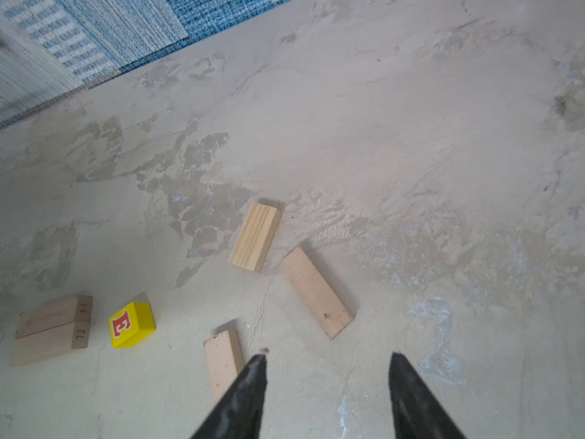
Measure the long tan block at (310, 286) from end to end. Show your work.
Physical size: about 7.4 cm
Endpoints: (287, 256), (342, 329)
Apparent size = sqrt((342 - 287)^2 + (329 - 256)^2) = 91 px
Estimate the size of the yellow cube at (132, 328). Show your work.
Physical size: about 3.5 cm
Endpoints: (126, 305), (136, 343)
Apparent size = sqrt((136 - 126)^2 + (343 - 305)^2) = 39 px
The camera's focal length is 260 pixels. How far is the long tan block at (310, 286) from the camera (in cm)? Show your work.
Distance from the camera = focal length * physical size / apparent size = 260 * 7.4 / 91 = 21.1 cm
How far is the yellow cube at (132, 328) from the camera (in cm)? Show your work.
Distance from the camera = focal length * physical size / apparent size = 260 * 3.5 / 39 = 23.3 cm
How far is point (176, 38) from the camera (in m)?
0.414
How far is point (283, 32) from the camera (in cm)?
35.2
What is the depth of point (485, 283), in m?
0.204
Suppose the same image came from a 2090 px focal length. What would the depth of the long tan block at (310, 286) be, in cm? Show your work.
Distance from the camera = focal length * physical size / apparent size = 2090 * 7.4 / 91 = 170.0 cm
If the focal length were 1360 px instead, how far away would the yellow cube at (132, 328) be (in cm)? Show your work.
Distance from the camera = focal length * physical size / apparent size = 1360 * 3.5 / 39 = 122.1 cm
